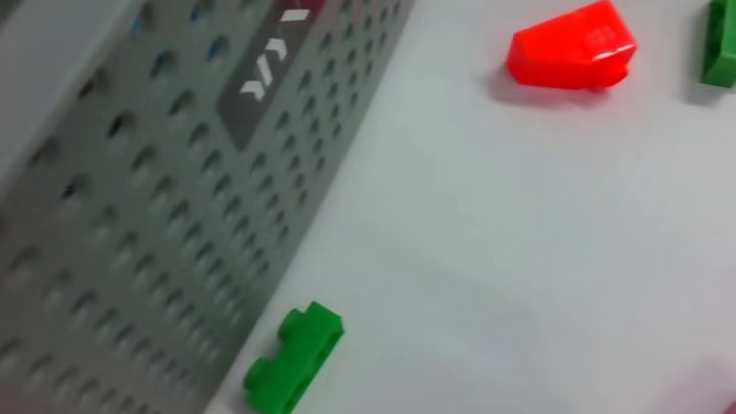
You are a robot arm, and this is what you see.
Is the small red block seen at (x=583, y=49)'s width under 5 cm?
yes

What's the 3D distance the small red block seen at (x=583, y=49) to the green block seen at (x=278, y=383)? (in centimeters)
Approximately 13.1 cm.

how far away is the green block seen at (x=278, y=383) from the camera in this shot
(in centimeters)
About 20.8 cm from the camera.

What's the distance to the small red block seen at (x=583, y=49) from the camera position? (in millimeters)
Roughly 240 mm.

